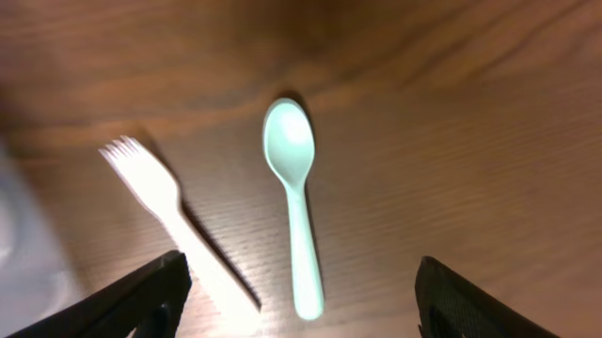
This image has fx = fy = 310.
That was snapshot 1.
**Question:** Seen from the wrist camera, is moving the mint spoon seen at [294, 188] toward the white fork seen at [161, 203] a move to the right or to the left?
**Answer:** left

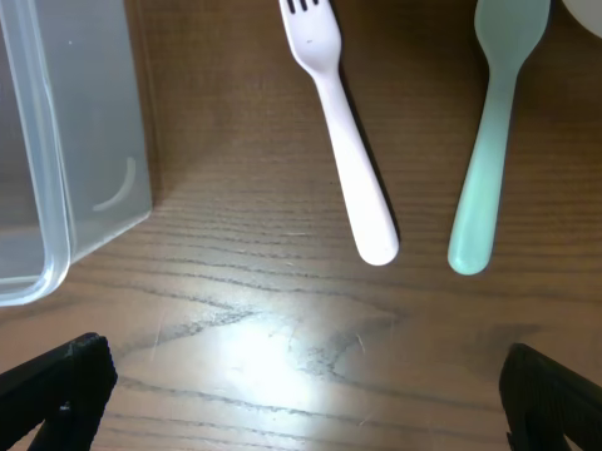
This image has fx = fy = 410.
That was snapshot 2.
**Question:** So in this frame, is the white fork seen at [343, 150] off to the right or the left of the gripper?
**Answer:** right

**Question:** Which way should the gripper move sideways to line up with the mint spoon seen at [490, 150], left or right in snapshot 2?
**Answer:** right

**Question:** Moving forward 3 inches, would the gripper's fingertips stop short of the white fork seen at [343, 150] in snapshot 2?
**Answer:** yes

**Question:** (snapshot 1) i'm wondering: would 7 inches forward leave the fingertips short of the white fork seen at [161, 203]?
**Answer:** no

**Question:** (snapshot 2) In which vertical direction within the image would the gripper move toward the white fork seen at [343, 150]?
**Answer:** up

